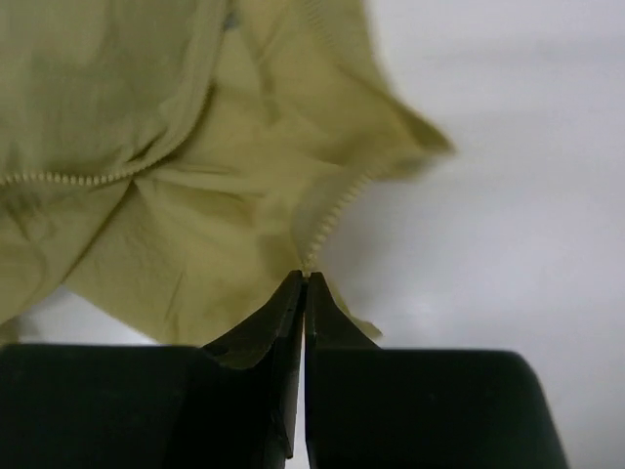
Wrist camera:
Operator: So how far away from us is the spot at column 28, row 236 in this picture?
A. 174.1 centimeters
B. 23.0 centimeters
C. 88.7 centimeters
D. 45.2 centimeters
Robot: B
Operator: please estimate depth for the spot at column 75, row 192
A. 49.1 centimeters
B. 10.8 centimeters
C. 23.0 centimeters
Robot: C
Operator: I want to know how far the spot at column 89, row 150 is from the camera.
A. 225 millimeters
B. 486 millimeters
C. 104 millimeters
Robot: A
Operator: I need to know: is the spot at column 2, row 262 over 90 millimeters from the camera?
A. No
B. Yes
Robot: B
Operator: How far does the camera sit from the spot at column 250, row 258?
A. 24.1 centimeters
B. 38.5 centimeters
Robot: A
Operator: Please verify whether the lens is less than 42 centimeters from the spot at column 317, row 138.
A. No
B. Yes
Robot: B
